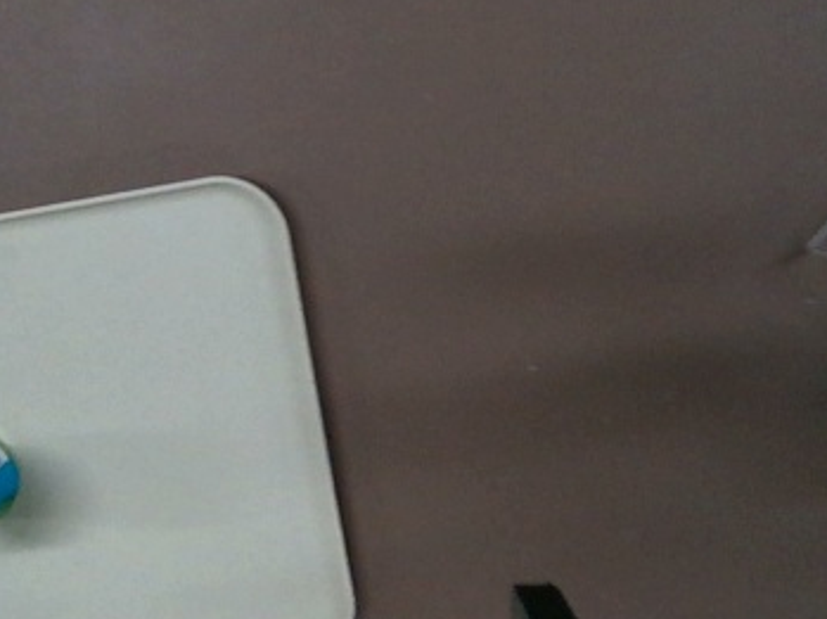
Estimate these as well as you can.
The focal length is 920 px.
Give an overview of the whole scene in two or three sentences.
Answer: A pale, flat tray with a raised rim sits on the left of a brown surface, and part of a rounded blue and green object shows on it at the left edge. Most of the brown surface to the right is bare. A bit of something clear or greyish pokes in at the right edge, and a black tip, probably part of the gripper, shows at the bottom.
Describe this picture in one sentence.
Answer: A pale tray with rounded corners lies on a plain brown surface, with a small blue and green item on it at the left edge of the view.
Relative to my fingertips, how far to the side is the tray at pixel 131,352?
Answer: Roughly 8.6 cm to the left for the tray at pixel 131,352.
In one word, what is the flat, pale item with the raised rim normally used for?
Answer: Carrying
